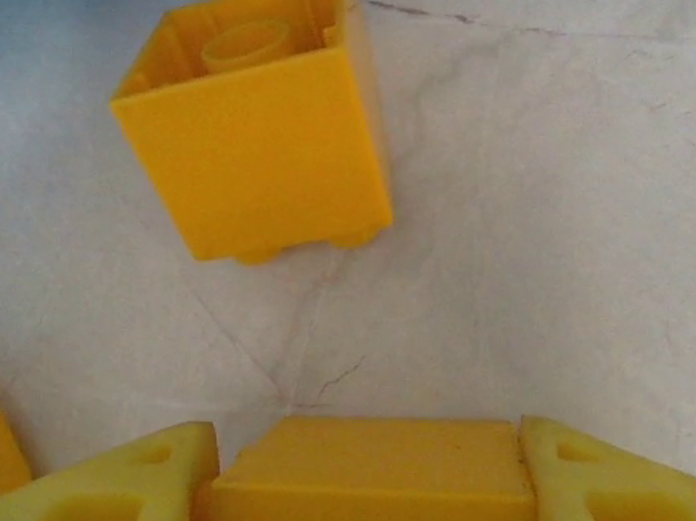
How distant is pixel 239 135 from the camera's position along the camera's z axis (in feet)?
0.267

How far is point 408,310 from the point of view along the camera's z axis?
0.104 m

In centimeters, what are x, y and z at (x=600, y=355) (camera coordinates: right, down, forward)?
(4.0, 1.5, 9.9)

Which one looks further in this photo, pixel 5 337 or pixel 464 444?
pixel 5 337

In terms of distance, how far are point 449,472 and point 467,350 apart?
0.025 meters

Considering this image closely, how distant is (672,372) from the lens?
0.097 metres

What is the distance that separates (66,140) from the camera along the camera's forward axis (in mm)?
115

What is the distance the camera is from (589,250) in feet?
0.324

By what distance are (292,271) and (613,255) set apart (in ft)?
0.170

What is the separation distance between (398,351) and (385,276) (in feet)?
0.041

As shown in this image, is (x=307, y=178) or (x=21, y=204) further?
(x=21, y=204)

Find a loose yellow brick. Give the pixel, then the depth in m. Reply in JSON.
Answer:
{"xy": [254, 117], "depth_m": 0.080}

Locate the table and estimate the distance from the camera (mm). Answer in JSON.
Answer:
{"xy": [623, 159], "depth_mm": 97}

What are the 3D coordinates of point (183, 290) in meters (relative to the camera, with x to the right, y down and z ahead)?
(-0.029, 0.005, 0.111)

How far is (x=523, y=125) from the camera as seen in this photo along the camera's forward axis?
100mm

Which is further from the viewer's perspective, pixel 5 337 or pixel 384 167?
pixel 5 337

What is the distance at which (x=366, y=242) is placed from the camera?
0.344 feet

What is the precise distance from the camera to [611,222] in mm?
98

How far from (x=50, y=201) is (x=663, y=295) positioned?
107 millimetres
